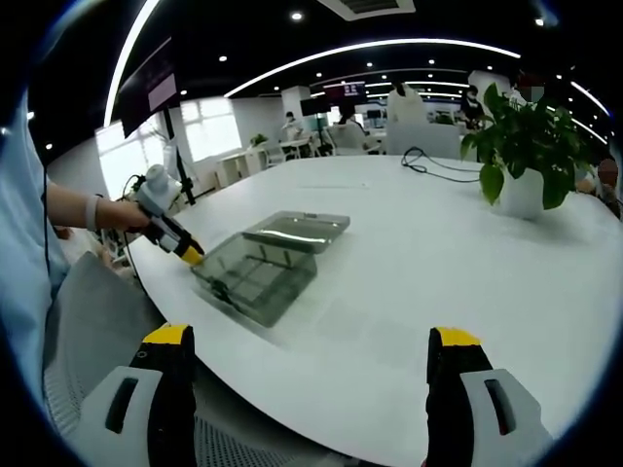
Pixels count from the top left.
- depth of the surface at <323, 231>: 13.6in
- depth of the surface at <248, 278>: 11.9in
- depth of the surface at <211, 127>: 166.9in
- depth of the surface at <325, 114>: 135.2in
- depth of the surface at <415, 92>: 64.4in
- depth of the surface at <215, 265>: 12.2in
